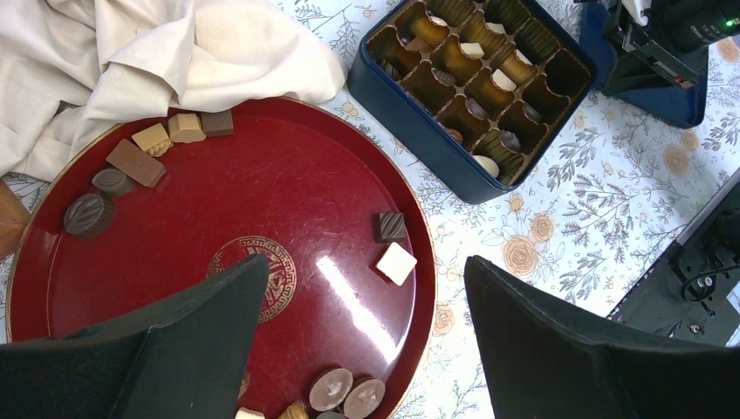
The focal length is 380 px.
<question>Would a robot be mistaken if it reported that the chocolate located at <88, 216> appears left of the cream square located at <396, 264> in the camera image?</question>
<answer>no</answer>
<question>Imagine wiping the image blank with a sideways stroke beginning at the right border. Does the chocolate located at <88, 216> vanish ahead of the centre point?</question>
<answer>no</answer>
